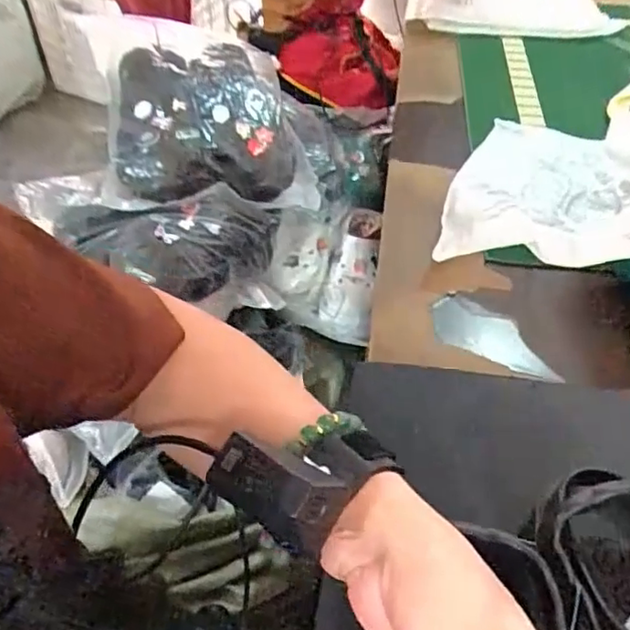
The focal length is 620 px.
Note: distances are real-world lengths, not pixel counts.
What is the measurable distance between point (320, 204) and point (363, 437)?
584mm

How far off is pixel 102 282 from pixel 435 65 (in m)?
1.001

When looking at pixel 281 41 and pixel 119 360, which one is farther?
pixel 281 41

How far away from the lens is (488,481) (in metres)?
0.488

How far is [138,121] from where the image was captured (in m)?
0.755

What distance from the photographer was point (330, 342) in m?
0.956

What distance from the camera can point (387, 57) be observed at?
1230 mm

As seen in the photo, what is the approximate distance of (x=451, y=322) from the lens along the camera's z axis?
2.350 feet

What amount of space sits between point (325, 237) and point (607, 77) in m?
0.657

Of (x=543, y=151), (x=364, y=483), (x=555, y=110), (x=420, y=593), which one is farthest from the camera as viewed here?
(x=555, y=110)

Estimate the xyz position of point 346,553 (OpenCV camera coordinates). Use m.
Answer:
(0.015, 0.113, 0.292)

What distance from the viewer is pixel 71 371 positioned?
1.137 ft

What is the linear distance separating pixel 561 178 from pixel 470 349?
1.043 feet

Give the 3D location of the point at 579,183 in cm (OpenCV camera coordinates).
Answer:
(35.7, -17.7, 83.4)

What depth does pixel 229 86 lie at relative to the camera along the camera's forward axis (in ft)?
2.608

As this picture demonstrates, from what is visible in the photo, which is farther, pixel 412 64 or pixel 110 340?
pixel 412 64

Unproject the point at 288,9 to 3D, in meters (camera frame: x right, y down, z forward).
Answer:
(-0.048, -0.568, 1.149)

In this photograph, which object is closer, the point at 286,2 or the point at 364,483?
the point at 364,483

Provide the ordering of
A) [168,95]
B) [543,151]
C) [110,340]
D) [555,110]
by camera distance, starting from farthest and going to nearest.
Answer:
[555,110] → [543,151] → [168,95] → [110,340]

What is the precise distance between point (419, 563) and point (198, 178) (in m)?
0.613

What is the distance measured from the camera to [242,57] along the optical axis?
0.845 metres

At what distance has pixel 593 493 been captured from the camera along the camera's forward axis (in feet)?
1.121

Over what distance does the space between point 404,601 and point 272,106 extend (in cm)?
69.1
